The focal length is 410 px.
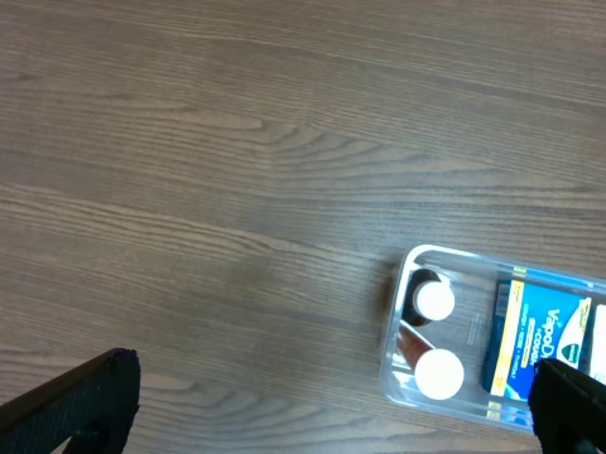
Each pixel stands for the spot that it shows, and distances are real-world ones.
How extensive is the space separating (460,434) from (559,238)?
9.13 inches

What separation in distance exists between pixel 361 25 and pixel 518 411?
0.44 meters

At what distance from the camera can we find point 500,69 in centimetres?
44.6

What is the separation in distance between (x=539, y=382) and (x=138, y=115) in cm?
46.2

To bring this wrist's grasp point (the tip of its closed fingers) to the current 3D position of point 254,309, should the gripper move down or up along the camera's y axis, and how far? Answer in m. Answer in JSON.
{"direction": "down", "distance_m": 0.051}

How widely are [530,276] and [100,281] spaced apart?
43.1 centimetres

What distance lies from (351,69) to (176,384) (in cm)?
38.1

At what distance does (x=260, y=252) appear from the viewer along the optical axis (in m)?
0.43

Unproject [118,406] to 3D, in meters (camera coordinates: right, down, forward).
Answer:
(-0.039, 0.038, 0.090)

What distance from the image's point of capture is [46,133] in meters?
0.46

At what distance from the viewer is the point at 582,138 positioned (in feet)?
1.42

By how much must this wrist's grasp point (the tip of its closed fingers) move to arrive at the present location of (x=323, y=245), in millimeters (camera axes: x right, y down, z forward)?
(16, -15, 337)

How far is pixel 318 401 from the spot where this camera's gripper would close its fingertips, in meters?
0.35

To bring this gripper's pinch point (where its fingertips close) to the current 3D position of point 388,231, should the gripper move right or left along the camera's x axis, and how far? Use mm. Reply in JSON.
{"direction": "right", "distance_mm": 84}

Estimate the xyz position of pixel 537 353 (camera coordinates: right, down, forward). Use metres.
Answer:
(0.224, 0.122, 0.374)

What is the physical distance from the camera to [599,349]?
36.8 cm

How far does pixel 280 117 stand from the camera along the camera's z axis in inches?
17.70

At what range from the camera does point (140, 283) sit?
436 millimetres

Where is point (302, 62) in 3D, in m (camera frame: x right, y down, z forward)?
(0.000, -0.183, 0.456)

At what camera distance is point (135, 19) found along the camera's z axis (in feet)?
1.54

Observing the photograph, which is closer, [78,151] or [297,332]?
[297,332]

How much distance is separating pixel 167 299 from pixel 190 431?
0.13 m

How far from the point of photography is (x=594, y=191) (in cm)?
42.6
